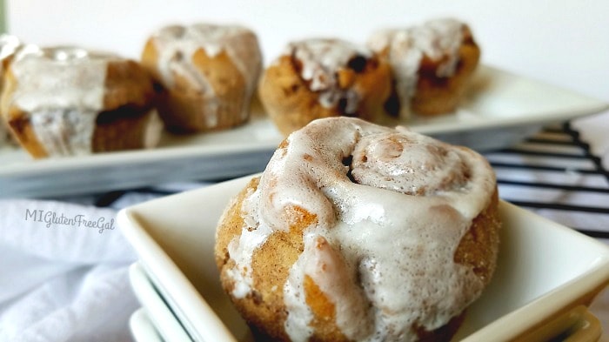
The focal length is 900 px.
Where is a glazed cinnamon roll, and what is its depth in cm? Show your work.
Pixel: (361, 235)
Edges: (217, 261), (497, 211)
Size in the image = sqrt((497 - 217)^2 + (261 - 211)^2) = 284 px
Real size ≈ 8.0 cm
Distance = focal length * real size / size in the image = 900 * 8.0 / 284 = 25.4 cm
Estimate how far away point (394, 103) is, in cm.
46.7
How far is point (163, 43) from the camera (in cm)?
44.2
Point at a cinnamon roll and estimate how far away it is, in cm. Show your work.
Pixel: (323, 83)
Edges: (258, 92), (389, 75)
Size in the image = sqrt((389 - 258)^2 + (92 - 75)^2) = 132 px
Real size ≈ 6.2 cm
Distance = focal length * real size / size in the image = 900 * 6.2 / 132 = 42.3 cm
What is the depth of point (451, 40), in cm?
46.2
